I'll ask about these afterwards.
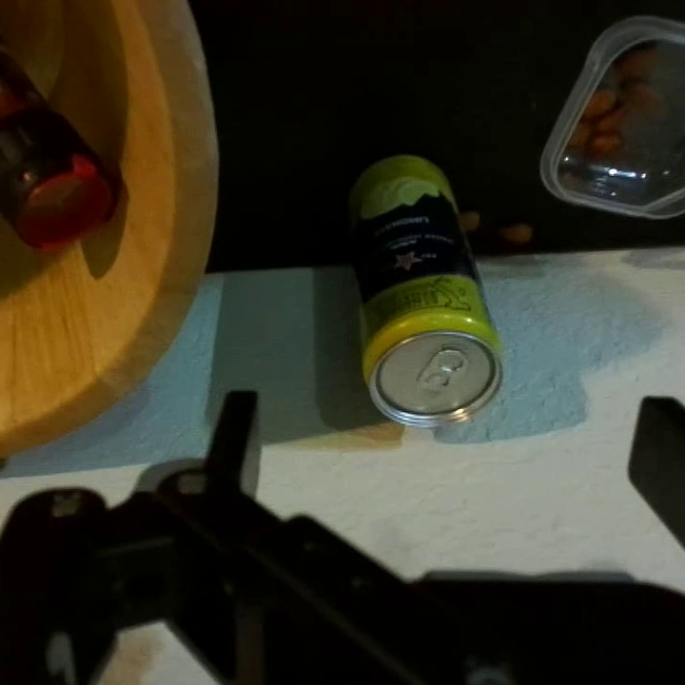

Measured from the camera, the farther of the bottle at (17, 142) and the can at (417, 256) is the can.
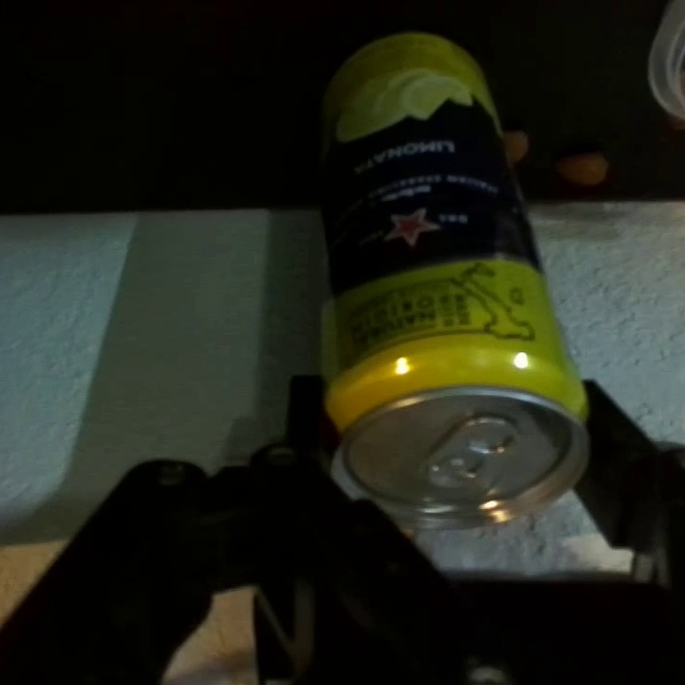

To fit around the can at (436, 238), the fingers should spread 0.05 m.
